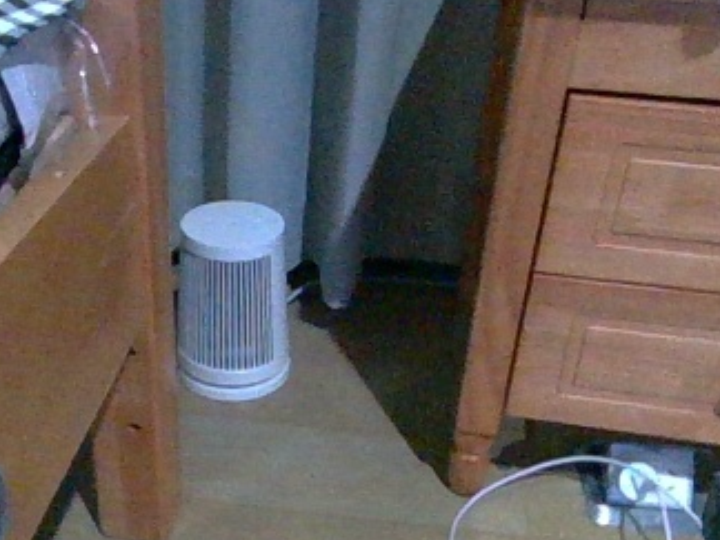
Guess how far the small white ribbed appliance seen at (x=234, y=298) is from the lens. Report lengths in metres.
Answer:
Close to 0.918 metres.
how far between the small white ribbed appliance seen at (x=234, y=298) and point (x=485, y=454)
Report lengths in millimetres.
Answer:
It comes to 297 millimetres.
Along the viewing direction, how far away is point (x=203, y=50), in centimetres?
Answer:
Depth: 97.0 centimetres.
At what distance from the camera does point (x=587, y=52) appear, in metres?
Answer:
That's 0.639 metres.
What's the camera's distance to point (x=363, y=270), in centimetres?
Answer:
120.3 centimetres from the camera.
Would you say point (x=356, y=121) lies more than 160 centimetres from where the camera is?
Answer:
no
